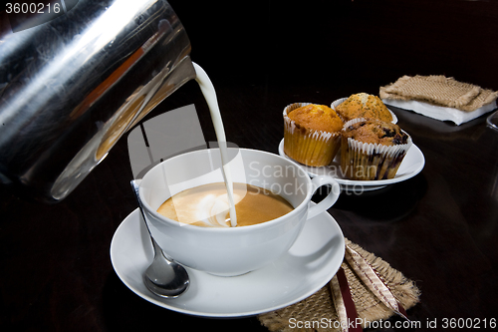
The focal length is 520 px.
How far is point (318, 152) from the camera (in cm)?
56.9
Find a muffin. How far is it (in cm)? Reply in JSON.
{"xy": [373, 149], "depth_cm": 51.7}
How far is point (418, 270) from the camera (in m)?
0.389
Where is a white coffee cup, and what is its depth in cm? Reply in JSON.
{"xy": [231, 239], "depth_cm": 31.9}
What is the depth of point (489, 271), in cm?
38.9
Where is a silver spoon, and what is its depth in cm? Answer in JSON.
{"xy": [162, 267], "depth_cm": 35.5}
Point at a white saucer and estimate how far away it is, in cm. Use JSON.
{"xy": [236, 289], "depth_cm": 34.4}
